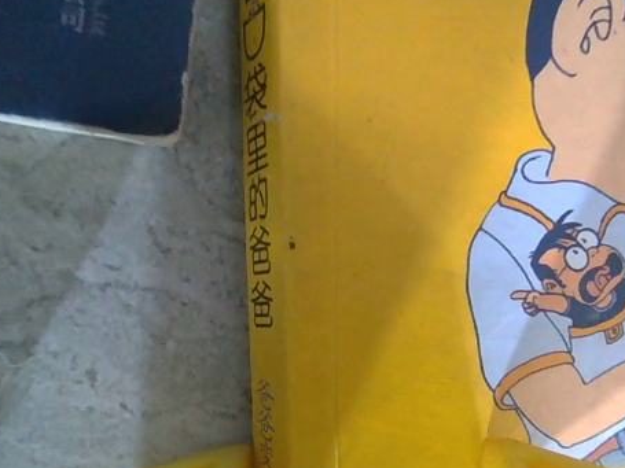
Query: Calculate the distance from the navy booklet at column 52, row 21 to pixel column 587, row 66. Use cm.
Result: approx. 7.9 centimeters
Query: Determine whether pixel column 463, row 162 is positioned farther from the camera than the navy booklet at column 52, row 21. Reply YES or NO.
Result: YES
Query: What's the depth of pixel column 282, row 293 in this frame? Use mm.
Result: approx. 75 millimeters
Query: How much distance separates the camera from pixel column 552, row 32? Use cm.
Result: approx. 8.5 centimeters
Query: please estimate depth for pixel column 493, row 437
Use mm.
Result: approx. 90 millimeters
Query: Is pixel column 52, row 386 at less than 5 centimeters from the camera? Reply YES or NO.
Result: NO
